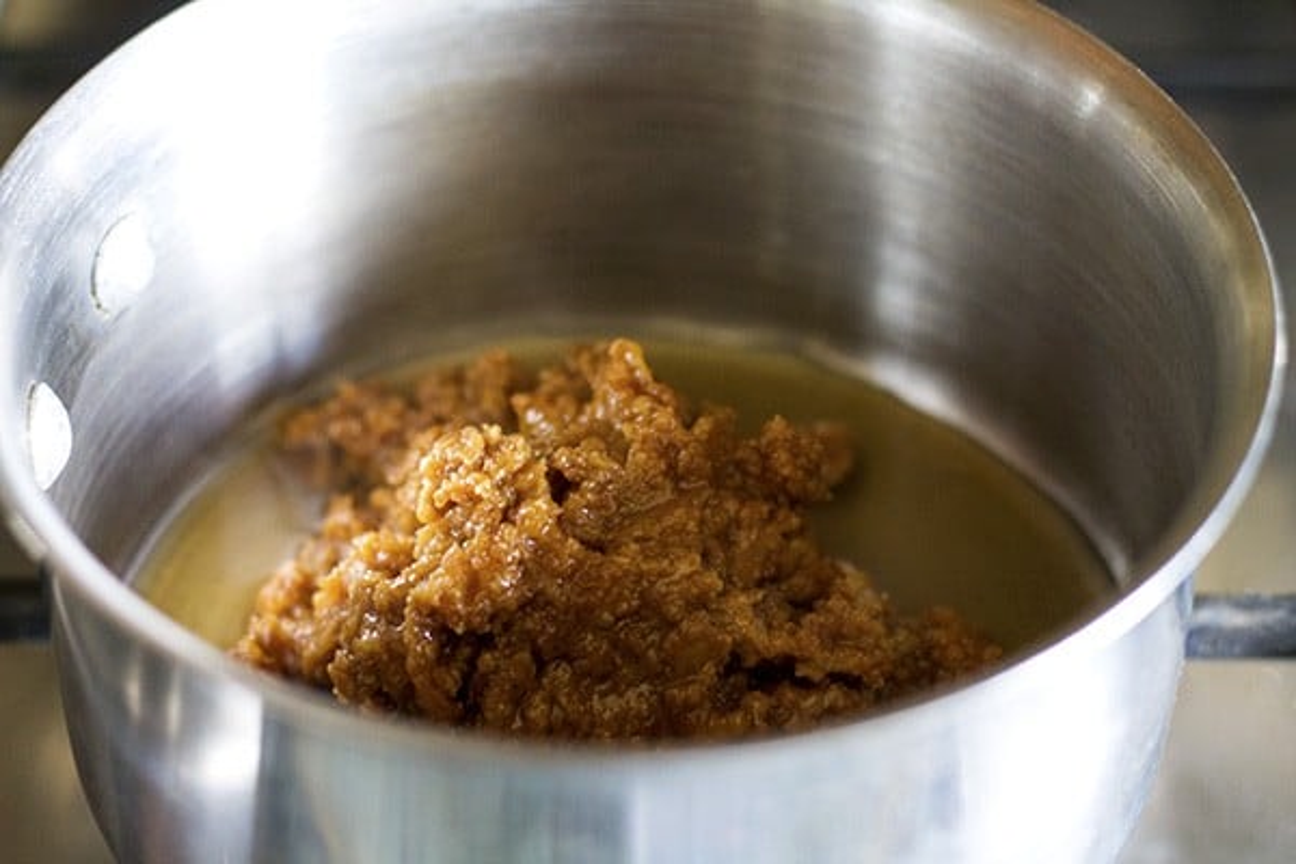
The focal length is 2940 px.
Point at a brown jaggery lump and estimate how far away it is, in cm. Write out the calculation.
Position in the image: (579, 560)
Edges: (320, 528), (994, 651)
Size in the image = sqrt((994 - 320)^2 + (651 - 528)^2) = 685 px
True size: about 9.5 cm
Distance = focal length * true size / size in the image = 2940 * 9.5 / 685 = 40.8 cm
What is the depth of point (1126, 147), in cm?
39.9
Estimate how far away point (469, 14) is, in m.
0.43
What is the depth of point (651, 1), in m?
0.43
